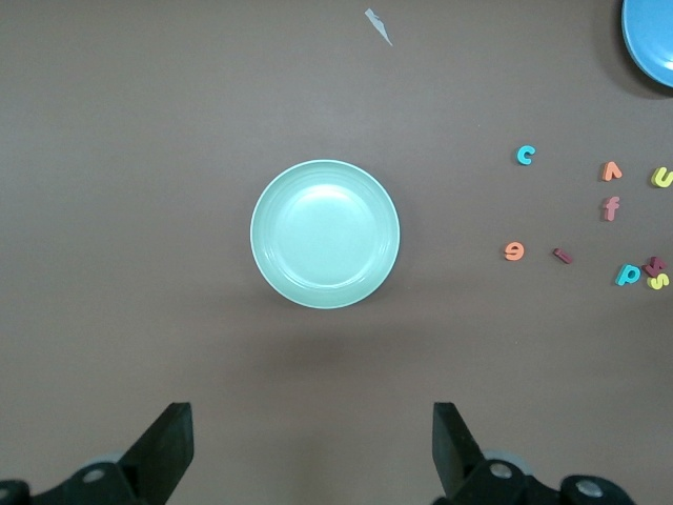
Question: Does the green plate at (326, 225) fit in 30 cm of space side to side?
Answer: Yes.

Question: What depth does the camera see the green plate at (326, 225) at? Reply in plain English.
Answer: Along the camera's viewing axis, the green plate at (326, 225) is 55.5 cm out.

